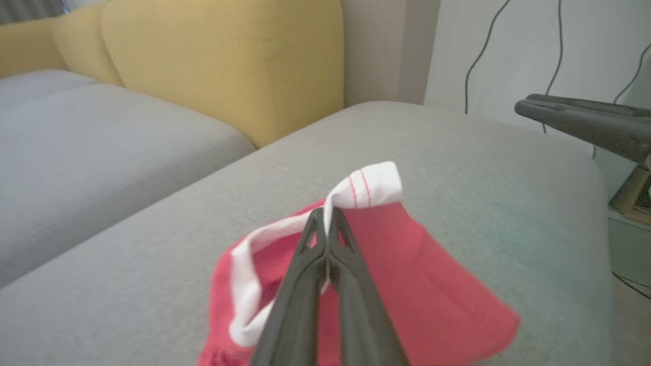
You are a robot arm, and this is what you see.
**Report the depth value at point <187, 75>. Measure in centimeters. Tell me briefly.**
Close to 72.4 centimeters.

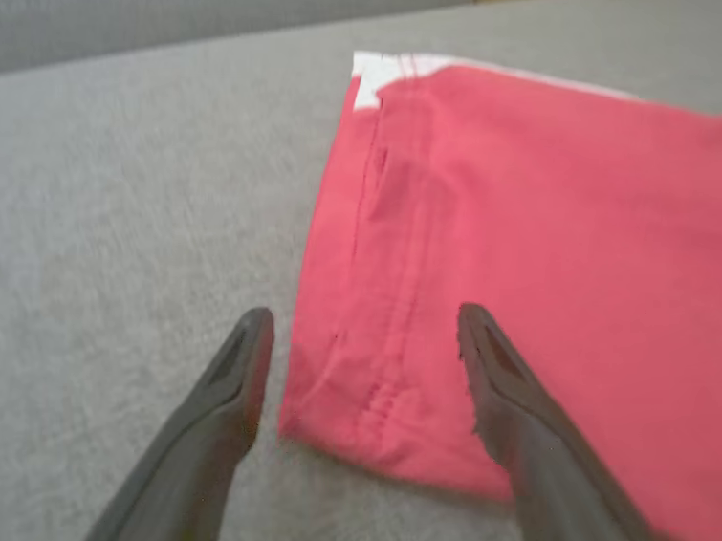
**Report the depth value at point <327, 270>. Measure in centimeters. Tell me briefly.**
Close to 12.4 centimeters.

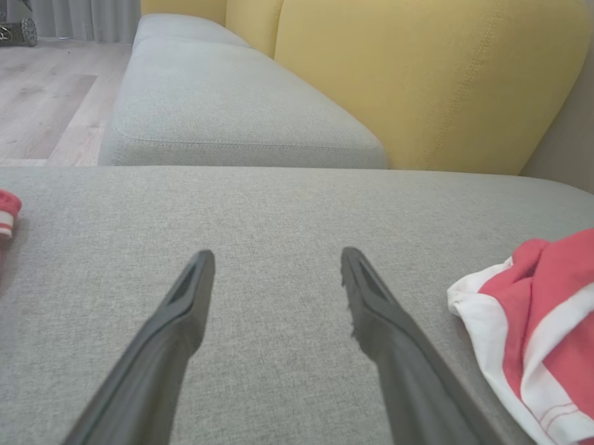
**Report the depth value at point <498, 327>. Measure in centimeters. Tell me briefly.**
Close to 19.7 centimeters.

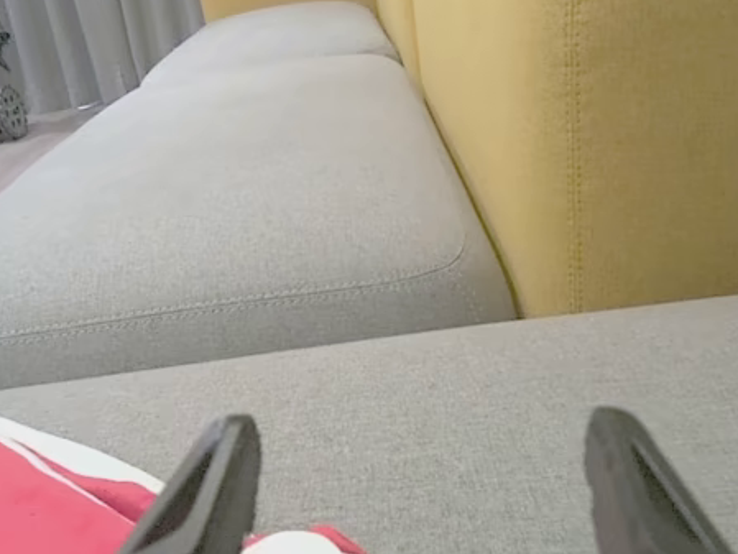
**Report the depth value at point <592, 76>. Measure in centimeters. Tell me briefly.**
Close to 52.9 centimeters.

